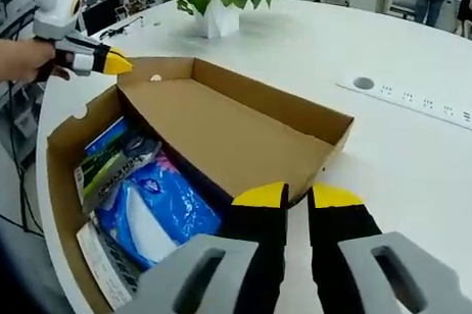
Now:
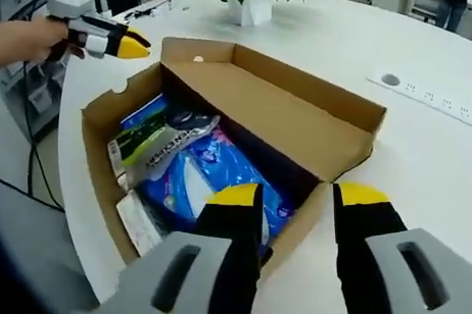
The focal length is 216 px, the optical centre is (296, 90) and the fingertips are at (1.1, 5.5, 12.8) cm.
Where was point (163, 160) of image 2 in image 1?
[112, 189]
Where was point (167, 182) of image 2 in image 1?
[116, 213]
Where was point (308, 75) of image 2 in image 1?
[269, 88]
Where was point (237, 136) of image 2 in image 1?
[179, 162]
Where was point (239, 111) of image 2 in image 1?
[190, 133]
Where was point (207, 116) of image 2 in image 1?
[154, 142]
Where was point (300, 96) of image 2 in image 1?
[261, 110]
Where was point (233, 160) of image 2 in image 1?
[177, 189]
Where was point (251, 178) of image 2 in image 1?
[196, 206]
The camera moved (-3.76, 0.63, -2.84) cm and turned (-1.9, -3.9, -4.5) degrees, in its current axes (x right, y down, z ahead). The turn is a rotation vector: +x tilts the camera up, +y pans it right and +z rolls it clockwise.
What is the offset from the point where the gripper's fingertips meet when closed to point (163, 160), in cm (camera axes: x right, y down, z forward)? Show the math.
Match in image 1: (112, 189)
Lens distortion: too large to triangulate
Estimated depth ≈ 16.4 cm
Right of the camera ≈ -12.2 cm
Down from the camera ≈ 6.5 cm
From the fingertips = (right, down, depth) - fingertips = (-12.2, 6.5, 16.4) - (1.1, 5.5, 12.8) = (-13.3, 1.0, 3.6) cm
Is that point where the fingertips would close? no
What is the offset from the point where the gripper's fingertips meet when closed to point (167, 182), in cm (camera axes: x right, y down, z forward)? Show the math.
Match in image 1: (116, 213)
Lens distortion: too large to triangulate
Estimated depth ≈ 14.9 cm
Right of the camera ≈ -11.2 cm
Down from the camera ≈ 8.0 cm
From the fingertips = (right, down, depth) - fingertips = (-11.2, 8.0, 14.9) - (1.1, 5.5, 12.8) = (-12.3, 2.5, 2.1) cm
Is that point where the fingertips would close? no
